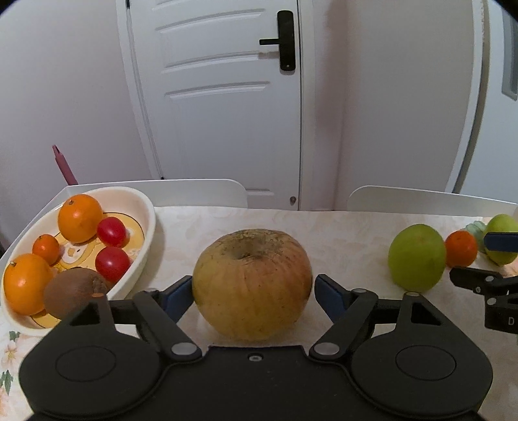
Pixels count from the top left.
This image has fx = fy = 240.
1. The big yellow-brown apple less wide than 2.7 cm?
no
2. For this photo, is the white bowl or the white door closer to the camera?
the white bowl
3. Of the two, the pink stick and the big yellow-brown apple, which is closest to the camera?
the big yellow-brown apple
